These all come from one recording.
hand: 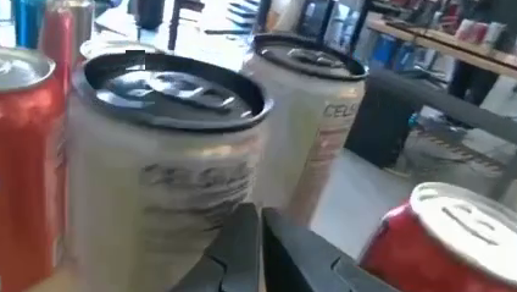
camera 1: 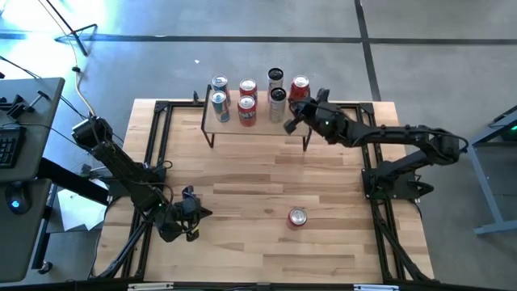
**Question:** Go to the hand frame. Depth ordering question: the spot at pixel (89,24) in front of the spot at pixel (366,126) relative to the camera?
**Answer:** yes

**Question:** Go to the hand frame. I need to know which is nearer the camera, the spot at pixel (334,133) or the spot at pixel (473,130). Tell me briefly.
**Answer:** That would be the spot at pixel (334,133).

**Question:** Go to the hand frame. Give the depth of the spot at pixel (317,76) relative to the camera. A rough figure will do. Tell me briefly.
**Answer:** 16 cm.

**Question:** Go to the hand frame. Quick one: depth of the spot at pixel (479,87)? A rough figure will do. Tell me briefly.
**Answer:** 289 cm from the camera.

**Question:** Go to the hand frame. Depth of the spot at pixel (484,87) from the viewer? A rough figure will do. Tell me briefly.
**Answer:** Depth: 287 cm.

